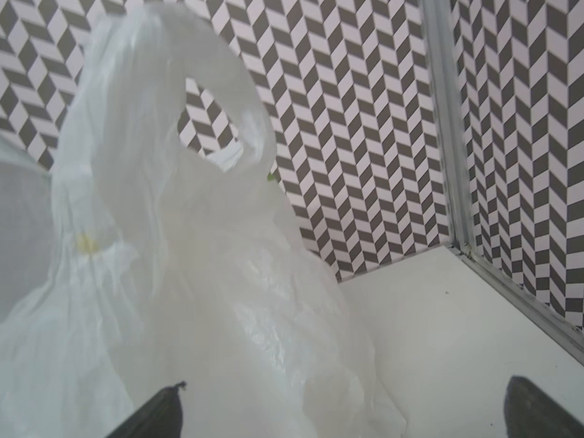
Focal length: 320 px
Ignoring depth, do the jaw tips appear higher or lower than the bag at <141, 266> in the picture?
In the picture, the jaw tips appear lower than the bag at <141, 266>.
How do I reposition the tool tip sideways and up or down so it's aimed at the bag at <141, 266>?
7.8 cm to the left and 0.3 cm up, then it's aligned.
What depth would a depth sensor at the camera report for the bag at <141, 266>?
Close to 14.2 cm.
